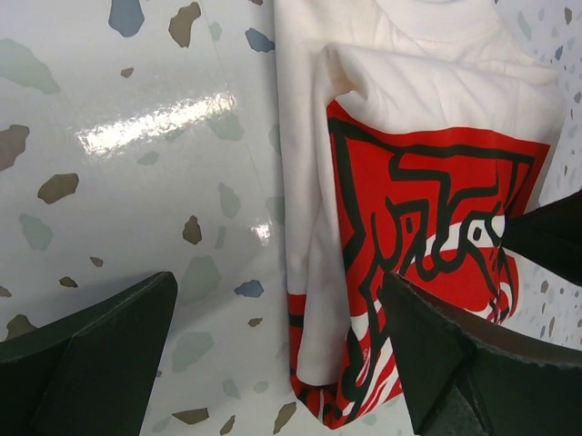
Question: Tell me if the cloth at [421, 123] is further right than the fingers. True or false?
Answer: true

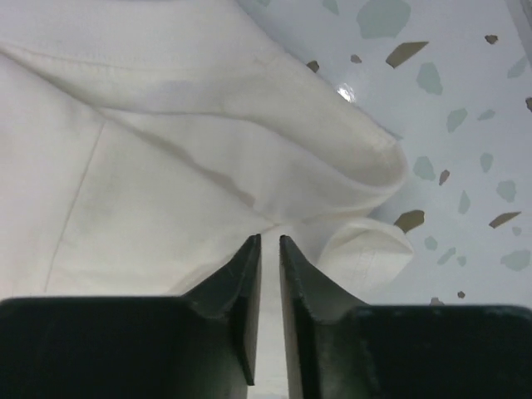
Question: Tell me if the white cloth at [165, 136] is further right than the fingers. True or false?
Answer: false

